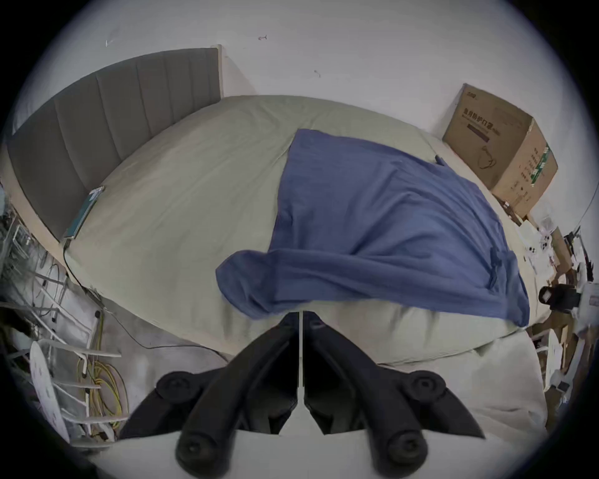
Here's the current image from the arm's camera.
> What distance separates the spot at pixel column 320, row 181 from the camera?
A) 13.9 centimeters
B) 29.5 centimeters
B) 29.5 centimeters
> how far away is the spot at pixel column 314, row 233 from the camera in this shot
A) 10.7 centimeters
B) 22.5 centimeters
B) 22.5 centimeters
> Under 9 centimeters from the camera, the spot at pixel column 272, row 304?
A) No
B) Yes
A) No
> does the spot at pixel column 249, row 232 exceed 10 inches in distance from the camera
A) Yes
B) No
B) No
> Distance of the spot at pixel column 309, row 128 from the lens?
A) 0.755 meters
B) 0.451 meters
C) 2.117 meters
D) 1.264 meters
B) 0.451 meters
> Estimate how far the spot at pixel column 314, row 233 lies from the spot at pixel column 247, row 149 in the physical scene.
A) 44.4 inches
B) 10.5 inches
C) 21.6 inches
B) 10.5 inches
